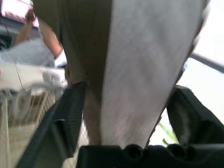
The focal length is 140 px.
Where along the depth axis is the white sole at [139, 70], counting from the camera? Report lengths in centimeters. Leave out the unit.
7

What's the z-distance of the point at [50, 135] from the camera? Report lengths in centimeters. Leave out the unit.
6

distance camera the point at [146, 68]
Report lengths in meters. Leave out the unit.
0.07

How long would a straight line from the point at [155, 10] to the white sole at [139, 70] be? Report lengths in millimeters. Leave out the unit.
30

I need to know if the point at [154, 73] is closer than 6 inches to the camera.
Yes

